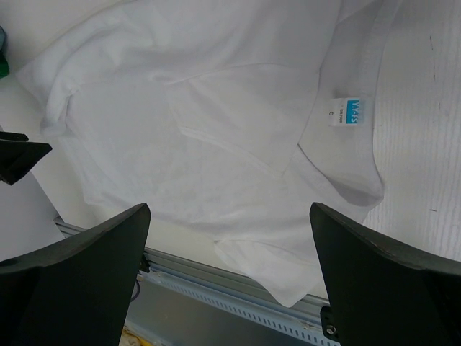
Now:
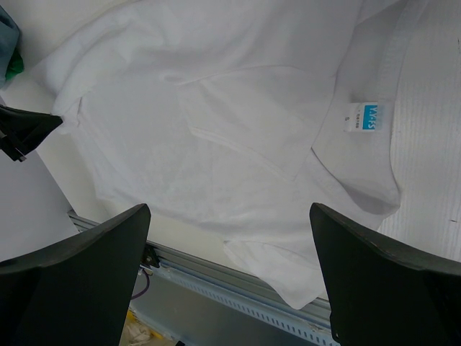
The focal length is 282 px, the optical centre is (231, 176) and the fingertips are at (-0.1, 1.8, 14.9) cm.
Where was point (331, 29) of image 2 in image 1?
[314, 28]
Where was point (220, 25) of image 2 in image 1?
[208, 25]
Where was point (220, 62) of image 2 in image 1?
[209, 61]
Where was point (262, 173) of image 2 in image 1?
[251, 171]
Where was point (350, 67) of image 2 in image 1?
[332, 64]
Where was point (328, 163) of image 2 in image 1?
[314, 158]
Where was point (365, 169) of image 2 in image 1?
[350, 162]
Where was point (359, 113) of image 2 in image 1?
[342, 108]
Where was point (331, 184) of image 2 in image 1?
[318, 179]
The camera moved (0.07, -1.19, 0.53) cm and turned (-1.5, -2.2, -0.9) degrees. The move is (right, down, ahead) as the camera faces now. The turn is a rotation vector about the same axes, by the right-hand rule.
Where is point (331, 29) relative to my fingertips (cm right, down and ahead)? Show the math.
Match in image 1: (314, 28)
Lens distortion: small
Without the rotation = (314, 28) rotated by (1.5, 2.2, 0.9) degrees = (330, 18)
Parallax in y = 18 - 29 = -11 px
Pixels from centre = 18 - 176 = -158 px
Depth = (focal length * move down - pixels from centre * move ahead) / parallax = (282 * (-1.19) - (-158) * 0.53) / (-11) = (-335.58 - (-83.74)) / (-11) = -251.84 / (-11) = 22.9 cm
Right of the camera: about 8.2 cm
Down from the camera: about -12.1 cm
From the fingertips = (right, down, depth) - fingertips = (8.2, -12.1, 22.9) - (-0.1, 1.8, 14.9) = (8.3, -13.9, 8.0) cm
Would closing now pinch that exact spot? no
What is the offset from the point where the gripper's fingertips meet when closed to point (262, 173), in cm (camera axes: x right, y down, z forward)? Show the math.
Match in image 1: (251, 171)
Lens distortion: small
Without the rotation = (251, 171) rotated by (1.5, 2.2, 0.9) degrees = (262, 164)
Parallax in y = 164 - 173 = -9 px, too small to triangulate
Estimated depth: about 34.4 cm
Right of the camera = (x - centre x) * depth / focal length = (262 - 231) * 34.4 / 282 = 3.8 cm
Down from the camera = (y - centre y) * depth / focal length = (173 - 176) * 34.4 / 282 = -0.4 cm
From the fingertips = (right, down, depth) - fingertips = (3.8, -0.4, 34.4) - (-0.1, 1.8, 14.9) = (3.9, -2.2, 19.5) cm
Would closing now pinch that exact spot? no
